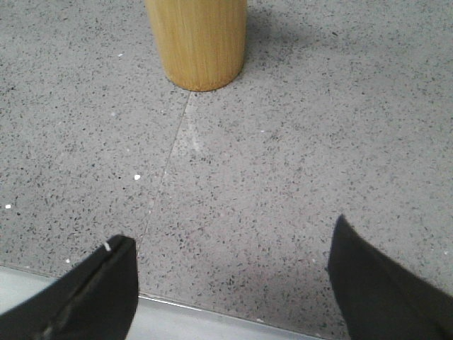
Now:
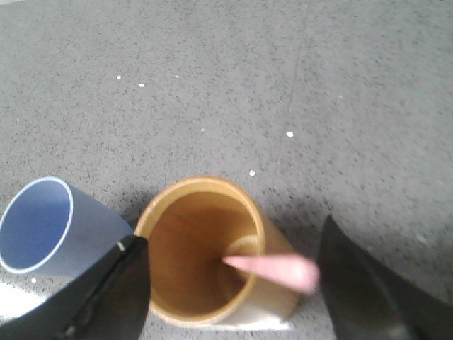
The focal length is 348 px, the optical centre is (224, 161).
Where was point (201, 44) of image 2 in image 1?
out of view
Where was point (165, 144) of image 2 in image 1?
out of view
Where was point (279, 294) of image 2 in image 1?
[241, 11]
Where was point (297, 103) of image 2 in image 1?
out of view
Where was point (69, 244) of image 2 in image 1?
out of view
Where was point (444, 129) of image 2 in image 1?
out of view
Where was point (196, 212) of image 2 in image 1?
out of view
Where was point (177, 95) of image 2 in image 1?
out of view
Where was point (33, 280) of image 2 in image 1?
out of view
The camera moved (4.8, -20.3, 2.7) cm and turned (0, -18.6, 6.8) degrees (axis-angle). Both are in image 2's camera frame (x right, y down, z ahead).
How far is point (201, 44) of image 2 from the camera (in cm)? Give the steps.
In image 1: out of view, so can't triangulate
Estimated depth ≈ 45.6 cm
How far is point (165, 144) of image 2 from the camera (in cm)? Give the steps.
In image 1: out of view, so can't triangulate
Estimated depth ≈ 40.7 cm
